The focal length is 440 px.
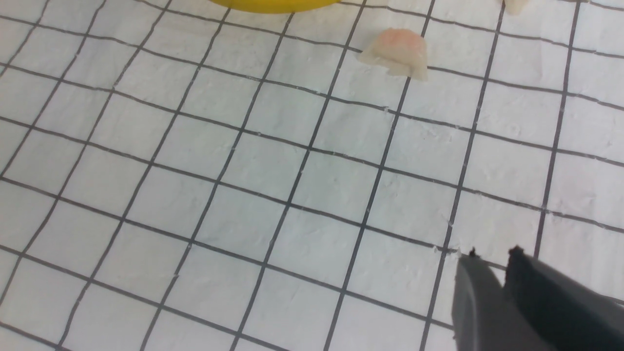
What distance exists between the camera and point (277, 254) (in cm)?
26.0

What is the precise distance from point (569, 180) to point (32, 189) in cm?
33.6

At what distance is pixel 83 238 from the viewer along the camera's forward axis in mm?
275

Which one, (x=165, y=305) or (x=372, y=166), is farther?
(x=372, y=166)

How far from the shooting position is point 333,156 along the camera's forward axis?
282 millimetres

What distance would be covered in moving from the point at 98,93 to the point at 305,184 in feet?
0.550

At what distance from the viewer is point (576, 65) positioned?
0.958 feet

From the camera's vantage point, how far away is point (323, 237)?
0.261 m

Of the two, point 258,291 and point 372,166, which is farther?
point 372,166

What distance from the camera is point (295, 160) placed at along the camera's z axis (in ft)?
0.930

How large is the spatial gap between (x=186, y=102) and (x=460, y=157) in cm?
18.7

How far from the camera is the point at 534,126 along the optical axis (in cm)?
27.8

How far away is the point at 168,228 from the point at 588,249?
24.3 cm

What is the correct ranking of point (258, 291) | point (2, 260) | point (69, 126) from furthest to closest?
point (69, 126) → point (2, 260) → point (258, 291)

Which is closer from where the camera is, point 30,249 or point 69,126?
point 30,249

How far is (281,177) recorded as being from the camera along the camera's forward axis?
0.917 ft

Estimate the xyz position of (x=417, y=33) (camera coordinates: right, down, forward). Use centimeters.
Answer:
(6.8, -10.6, 31.4)

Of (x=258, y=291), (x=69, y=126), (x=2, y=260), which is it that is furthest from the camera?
(x=69, y=126)

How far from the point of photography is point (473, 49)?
305 millimetres

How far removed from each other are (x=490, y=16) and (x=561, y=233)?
161 mm

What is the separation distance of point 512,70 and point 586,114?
53 millimetres

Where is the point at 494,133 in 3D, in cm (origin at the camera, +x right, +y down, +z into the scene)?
(10.8, -3.1, 27.8)

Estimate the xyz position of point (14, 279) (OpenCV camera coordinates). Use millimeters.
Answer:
(-185, 58, 268)
